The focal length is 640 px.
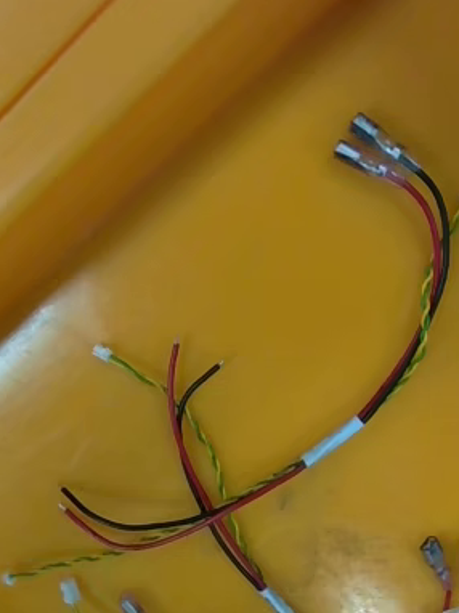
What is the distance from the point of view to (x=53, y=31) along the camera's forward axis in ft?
0.415

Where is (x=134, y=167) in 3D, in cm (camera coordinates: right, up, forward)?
(-2.6, 3.8, 18.2)

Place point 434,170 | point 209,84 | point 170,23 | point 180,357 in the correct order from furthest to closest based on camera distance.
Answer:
point 180,357 > point 434,170 > point 209,84 > point 170,23

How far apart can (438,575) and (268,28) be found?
0.607 feet

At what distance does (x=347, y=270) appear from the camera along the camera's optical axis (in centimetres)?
19.6

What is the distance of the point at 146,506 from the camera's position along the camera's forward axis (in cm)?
22.3

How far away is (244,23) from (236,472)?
0.459 ft

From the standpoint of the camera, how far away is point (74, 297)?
20.7 centimetres

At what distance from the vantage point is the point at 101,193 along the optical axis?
180 mm

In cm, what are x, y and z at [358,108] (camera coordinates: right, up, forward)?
(3.7, 5.6, 18.5)

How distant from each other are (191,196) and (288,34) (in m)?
0.051

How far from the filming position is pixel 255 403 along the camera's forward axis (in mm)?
209

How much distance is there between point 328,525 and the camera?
0.218 m

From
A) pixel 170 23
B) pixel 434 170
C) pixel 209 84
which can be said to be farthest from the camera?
pixel 434 170

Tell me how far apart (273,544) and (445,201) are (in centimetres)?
13.1

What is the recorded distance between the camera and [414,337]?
198mm

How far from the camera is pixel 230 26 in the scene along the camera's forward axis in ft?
0.436

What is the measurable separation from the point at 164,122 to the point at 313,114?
0.047 m

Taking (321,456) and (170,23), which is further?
(321,456)

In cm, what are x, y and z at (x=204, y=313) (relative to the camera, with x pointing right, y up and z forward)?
(-0.8, -0.3, 20.4)

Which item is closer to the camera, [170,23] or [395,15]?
[170,23]

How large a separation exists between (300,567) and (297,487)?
34 millimetres

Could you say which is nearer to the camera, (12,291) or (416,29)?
(416,29)
